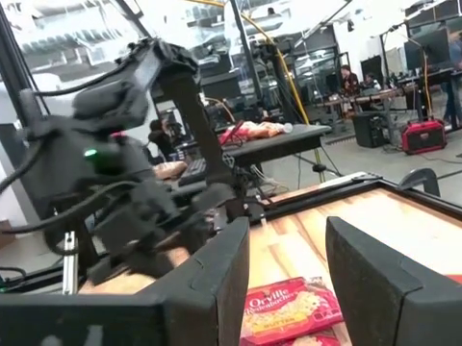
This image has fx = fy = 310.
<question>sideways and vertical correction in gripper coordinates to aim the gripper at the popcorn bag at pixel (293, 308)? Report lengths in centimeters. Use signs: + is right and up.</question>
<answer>(2.5, -23.1)</answer>
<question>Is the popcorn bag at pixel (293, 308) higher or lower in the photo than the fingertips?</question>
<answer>lower</answer>
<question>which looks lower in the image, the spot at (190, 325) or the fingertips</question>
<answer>the spot at (190, 325)</answer>
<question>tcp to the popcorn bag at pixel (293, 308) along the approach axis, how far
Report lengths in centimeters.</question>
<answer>20.1</answer>
